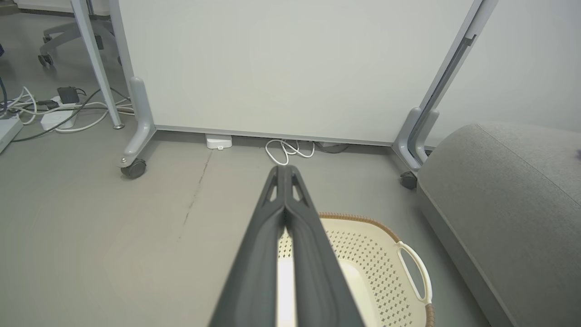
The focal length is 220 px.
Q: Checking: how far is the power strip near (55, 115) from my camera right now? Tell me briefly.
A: Looks like 806 mm.
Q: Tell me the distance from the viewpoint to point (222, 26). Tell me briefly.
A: Maybe 589 mm.
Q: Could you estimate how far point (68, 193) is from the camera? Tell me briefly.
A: Close to 578 mm.
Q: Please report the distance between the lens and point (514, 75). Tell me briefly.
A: It's roughly 741 mm from the lens.
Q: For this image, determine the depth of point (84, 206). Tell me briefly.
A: Depth: 557 mm.
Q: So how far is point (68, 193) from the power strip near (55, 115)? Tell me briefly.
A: roughly 463 mm
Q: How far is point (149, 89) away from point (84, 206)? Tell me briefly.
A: The distance is about 378 mm.
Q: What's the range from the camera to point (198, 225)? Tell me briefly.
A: Somewhere near 568 mm.
